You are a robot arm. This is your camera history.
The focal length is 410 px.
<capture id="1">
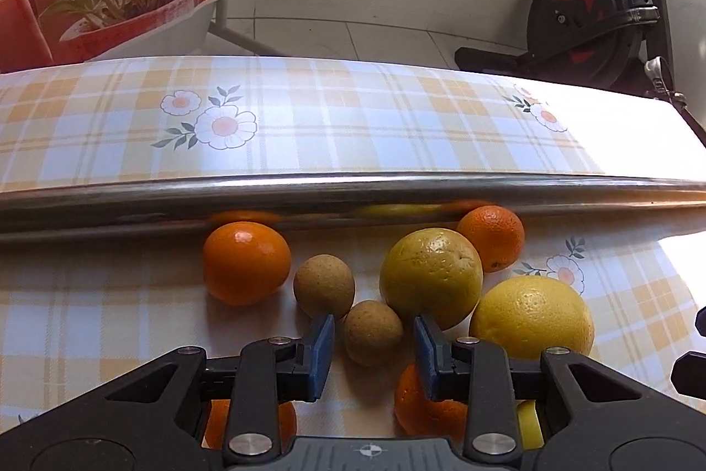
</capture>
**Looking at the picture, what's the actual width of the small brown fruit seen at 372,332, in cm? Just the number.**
2.6

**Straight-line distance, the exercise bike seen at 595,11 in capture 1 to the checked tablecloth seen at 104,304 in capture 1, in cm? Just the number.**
125.8

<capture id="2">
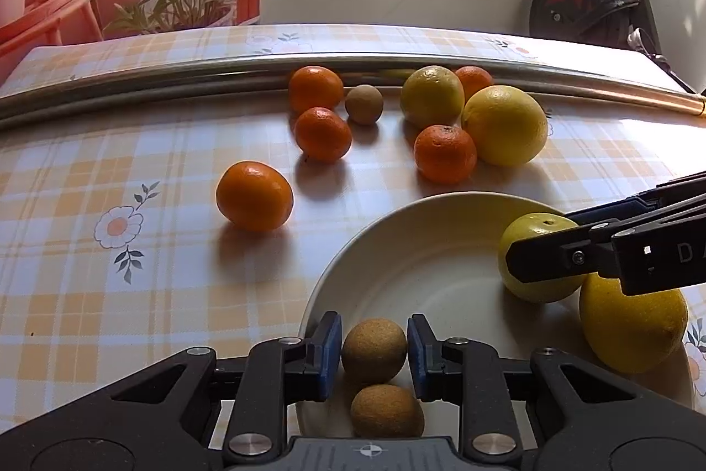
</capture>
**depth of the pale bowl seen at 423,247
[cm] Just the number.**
20.7

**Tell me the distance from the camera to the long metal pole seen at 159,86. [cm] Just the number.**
26.5

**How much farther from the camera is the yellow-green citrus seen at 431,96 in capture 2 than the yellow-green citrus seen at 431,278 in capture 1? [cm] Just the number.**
10.0

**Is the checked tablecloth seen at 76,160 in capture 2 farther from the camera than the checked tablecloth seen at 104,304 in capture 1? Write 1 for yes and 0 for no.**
1

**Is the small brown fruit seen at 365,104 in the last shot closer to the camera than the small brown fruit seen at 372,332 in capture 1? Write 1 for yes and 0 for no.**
0

